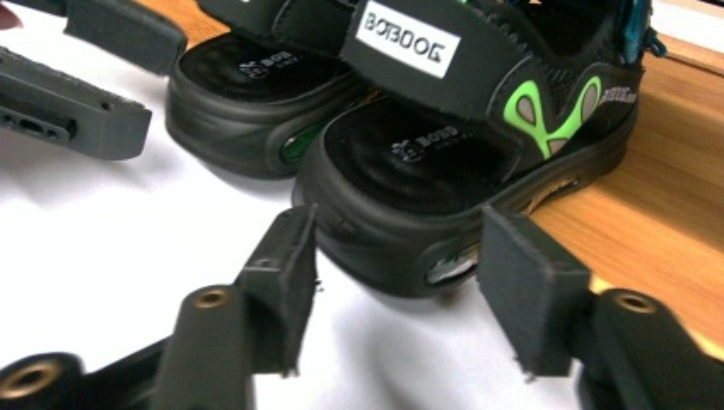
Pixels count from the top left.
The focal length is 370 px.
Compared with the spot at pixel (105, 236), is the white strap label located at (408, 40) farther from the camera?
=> No
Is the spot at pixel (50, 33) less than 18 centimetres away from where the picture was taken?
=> No
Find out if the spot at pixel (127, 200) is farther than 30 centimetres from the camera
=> No
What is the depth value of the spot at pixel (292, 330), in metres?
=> 0.073
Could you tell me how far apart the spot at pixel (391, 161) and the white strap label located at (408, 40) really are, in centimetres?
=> 4.1
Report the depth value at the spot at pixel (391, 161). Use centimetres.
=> 12.1
